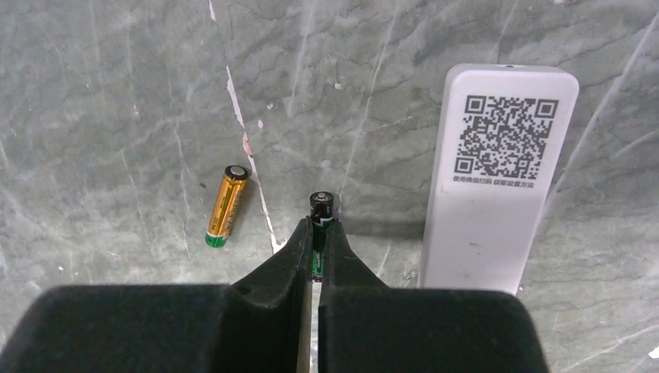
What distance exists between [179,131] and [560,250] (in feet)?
0.557

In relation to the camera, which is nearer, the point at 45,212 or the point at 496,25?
the point at 496,25

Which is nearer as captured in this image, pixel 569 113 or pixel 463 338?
pixel 463 338

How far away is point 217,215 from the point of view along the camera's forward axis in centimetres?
15.3

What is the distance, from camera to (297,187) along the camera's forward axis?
0.489 feet

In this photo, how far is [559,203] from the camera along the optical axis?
12.9cm

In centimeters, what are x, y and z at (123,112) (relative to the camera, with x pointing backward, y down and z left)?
(-15.0, -3.3, 9.5)

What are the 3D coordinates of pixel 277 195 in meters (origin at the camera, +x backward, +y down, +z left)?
(-0.153, 0.005, 0.026)

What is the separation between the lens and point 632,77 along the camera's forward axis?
10.7 cm

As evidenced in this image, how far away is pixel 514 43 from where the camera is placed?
10.9 cm

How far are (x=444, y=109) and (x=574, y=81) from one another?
0.036 m

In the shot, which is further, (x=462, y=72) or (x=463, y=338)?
(x=462, y=72)

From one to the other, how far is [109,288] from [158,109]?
132 millimetres

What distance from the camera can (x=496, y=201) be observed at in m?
0.112

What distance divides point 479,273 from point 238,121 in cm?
11.2

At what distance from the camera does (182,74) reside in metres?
0.137

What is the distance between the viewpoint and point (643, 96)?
10.9 centimetres

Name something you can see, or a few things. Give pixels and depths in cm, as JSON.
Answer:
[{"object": "bench", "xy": [116, 93], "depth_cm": 14.6}, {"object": "remote control", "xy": [497, 179], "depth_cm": 10.8}, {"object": "copper-orange battery", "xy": [227, 206], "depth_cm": 15.1}, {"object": "dark green battery", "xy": [321, 207], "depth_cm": 14.1}]
